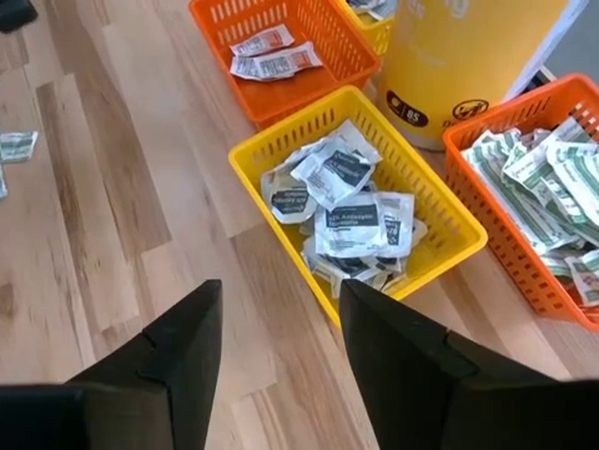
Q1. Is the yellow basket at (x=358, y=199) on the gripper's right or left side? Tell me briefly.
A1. Right, I think.

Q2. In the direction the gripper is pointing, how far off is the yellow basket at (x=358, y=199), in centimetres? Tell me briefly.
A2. Around 19.0 cm to go.

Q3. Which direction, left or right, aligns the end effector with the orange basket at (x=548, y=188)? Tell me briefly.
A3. Right for the orange basket at (x=548, y=188).

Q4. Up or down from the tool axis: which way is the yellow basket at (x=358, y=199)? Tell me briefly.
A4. It's down.

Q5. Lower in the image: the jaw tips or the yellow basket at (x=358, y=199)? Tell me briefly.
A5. In the image, the jaw tips appear lower than the yellow basket at (x=358, y=199).

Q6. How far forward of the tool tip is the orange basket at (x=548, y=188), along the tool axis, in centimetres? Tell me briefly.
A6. That'd be 15.3 cm.

